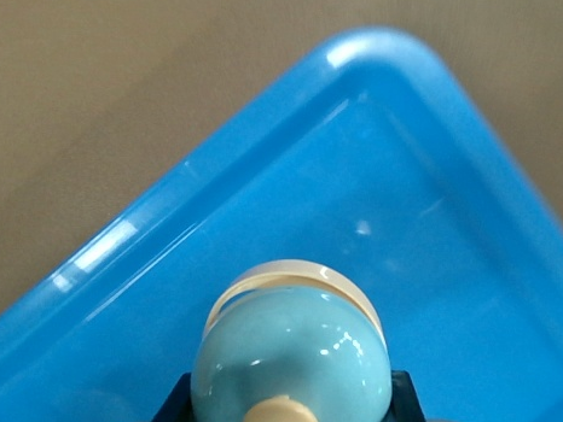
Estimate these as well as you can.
Q1. which of the light blue bell at pixel (299, 353) and the point at (96, 221) does the camera see from farther away
A1. Of the light blue bell at pixel (299, 353) and the point at (96, 221), the more distant from the viewpoint is the point at (96, 221).

Q2. Let me know the depth of the blue tray at pixel (516, 293).
A2. The blue tray at pixel (516, 293) appears at a camera distance of 22.0 centimeters.

Q3. Tell me the distance from the viewpoint to the point at (96, 156).
A3. From the lens, the point at (96, 156) is about 22.1 centimeters away.

Q4. What depth would a depth sensor at the camera report for the point at (372, 343)?
A4. The point at (372, 343) appears at a camera distance of 12.3 centimeters.

Q5. What's the depth to the point at (126, 130)?
A5. By my estimate, the point at (126, 130) is 21.9 centimeters from the camera.

Q6. Work out how far the point at (312, 245) is from the camera's viewpoint.
A6. The range from the camera to the point at (312, 245) is 22.0 centimeters.

Q7. i need the depth for the point at (42, 107)
A7. From where the picture was taken, the point at (42, 107) is about 21.9 centimeters away.

